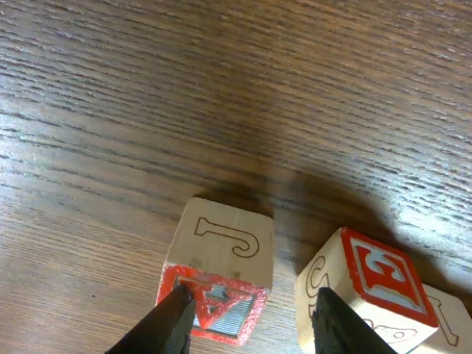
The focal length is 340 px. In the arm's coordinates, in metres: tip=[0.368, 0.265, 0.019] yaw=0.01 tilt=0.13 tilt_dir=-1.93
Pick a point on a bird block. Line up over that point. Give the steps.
Bird block: at (218, 260)
Spot straight below the gripper: (251, 304)
Offset right in the picture ≈ -0.009 m
Offset up in the picture ≈ 0.011 m
Picture right, in the arm's axes = (cos(yaw), sin(yaw)) = (cos(0.01), sin(0.01)) = (1.000, 0.010)
Picture up, in the arm's axes = (-sin(yaw), cos(yaw)) = (-0.010, 1.000)
Move = offset right × picture right + offset up × picture up = -0.009 × (1.000, 0.010) + 0.011 × (-0.010, 1.000) = (-0.009, 0.011) m
Target = tip + move = (0.368, 0.265) + (-0.009, 0.011) = (0.359, 0.276) m
Distance to move = √((-0.009)² + 0.011²) = 0.014 m
Lined up to begin with (within 0.02 m)? 0.014 < 0.02, so yes
